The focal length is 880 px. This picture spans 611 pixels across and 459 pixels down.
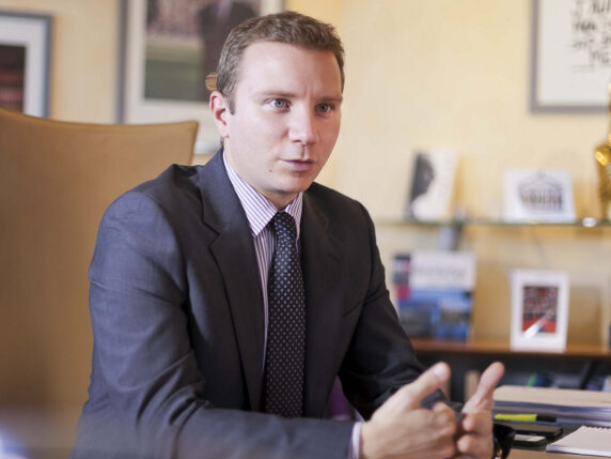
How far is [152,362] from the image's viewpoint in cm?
121

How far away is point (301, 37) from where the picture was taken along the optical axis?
138cm

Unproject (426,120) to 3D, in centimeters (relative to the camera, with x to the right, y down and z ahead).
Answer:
(44, -40, 324)

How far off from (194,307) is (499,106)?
6.96ft

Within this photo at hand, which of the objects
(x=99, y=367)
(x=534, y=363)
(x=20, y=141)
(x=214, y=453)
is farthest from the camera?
(x=534, y=363)

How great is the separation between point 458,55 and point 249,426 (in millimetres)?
2349

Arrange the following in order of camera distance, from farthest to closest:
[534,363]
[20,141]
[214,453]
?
[534,363] > [20,141] > [214,453]

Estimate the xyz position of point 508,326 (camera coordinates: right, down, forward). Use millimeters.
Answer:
(727, 347, 3159)

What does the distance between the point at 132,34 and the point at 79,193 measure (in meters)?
1.59

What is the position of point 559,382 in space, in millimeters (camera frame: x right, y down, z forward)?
(857, 516, 2989)

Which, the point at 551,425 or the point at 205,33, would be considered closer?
the point at 551,425

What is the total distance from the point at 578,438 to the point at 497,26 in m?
2.16

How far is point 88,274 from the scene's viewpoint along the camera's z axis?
4.96 feet

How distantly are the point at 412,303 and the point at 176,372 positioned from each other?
1911 millimetres

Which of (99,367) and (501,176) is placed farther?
(501,176)

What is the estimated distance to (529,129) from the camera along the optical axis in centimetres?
314

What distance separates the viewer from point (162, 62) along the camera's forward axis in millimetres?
3145

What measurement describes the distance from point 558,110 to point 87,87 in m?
1.66

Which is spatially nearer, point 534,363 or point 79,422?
point 79,422

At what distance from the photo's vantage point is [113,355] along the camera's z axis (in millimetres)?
1244

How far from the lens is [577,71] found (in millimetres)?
3114

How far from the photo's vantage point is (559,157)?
3113 mm

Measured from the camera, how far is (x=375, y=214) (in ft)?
10.7
